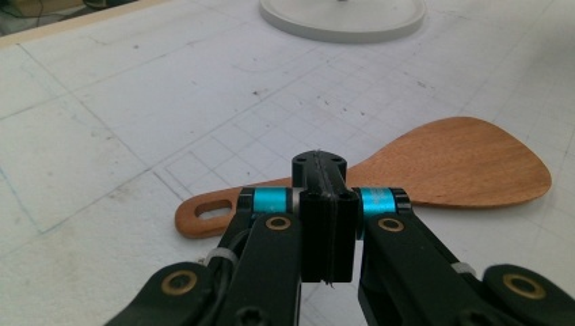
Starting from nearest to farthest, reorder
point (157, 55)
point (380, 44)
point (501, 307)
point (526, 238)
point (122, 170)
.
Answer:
point (501, 307), point (526, 238), point (122, 170), point (157, 55), point (380, 44)

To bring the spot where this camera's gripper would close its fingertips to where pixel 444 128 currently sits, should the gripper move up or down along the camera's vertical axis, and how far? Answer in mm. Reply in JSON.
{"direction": "up", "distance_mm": 32}

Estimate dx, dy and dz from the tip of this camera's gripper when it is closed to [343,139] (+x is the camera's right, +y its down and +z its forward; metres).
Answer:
(0.030, -0.024, 0.097)

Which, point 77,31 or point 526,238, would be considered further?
point 77,31

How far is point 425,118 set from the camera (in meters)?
0.228

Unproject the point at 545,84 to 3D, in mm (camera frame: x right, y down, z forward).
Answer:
(235, -71, 266)

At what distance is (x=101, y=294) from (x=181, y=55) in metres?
0.230

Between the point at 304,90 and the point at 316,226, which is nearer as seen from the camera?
the point at 316,226

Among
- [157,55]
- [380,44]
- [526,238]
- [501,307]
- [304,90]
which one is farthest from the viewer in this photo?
[380,44]

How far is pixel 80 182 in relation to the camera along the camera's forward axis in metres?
0.178

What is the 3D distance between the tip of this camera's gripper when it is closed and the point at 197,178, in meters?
0.095

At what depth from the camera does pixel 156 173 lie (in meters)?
0.185

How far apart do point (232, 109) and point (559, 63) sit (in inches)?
12.94

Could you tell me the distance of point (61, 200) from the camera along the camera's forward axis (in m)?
0.169

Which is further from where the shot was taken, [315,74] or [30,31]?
[30,31]

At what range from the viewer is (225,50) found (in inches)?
11.76

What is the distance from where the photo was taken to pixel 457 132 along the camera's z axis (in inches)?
8.08

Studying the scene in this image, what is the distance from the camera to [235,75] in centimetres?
26.6

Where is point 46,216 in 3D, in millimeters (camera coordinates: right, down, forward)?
(-133, 30, 162)

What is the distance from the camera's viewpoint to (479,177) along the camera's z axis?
178 millimetres

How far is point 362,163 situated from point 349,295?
3.21 inches

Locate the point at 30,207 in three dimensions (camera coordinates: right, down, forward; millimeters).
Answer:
(-146, 25, 166)

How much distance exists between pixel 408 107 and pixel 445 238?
4.62 inches

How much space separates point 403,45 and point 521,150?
172 millimetres

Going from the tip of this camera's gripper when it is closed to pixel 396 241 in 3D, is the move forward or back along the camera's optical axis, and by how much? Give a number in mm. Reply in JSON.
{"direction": "back", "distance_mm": 53}

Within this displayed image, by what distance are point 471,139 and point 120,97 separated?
0.270m

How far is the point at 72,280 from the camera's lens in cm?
13.8
